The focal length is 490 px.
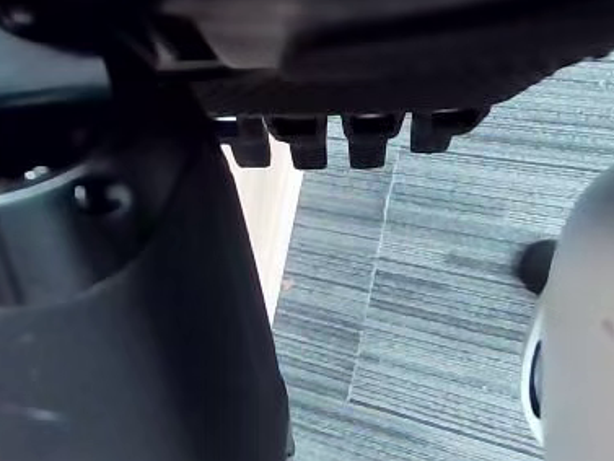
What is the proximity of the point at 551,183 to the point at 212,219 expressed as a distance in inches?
22.61

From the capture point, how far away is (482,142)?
580 mm

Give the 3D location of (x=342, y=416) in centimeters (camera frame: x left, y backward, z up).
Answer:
(-4.5, -60.7, -23.1)

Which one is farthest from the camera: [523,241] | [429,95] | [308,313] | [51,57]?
[308,313]

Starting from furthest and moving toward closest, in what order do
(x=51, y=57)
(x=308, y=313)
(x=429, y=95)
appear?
(x=308, y=313)
(x=429, y=95)
(x=51, y=57)

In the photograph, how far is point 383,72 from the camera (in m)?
0.062

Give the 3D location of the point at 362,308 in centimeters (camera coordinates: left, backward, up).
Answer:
(-6.9, -60.8, -9.7)

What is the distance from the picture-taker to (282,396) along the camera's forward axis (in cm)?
8.6

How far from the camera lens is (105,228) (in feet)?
0.164

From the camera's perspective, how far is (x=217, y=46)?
55 mm

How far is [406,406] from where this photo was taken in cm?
58.6

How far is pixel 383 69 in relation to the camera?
61 millimetres

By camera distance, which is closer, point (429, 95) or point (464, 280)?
point (429, 95)

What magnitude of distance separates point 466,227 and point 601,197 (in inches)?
19.43

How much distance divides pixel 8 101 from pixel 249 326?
40 mm

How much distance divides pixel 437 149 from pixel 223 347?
0.077m

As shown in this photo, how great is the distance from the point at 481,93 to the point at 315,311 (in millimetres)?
567

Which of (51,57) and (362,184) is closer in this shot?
(51,57)

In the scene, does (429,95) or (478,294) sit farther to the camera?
(478,294)

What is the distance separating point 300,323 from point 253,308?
0.570 m

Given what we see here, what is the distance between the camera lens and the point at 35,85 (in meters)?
0.051

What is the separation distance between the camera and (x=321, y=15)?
50mm

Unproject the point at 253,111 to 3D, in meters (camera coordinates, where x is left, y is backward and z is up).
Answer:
(0.009, -0.078, 0.019)
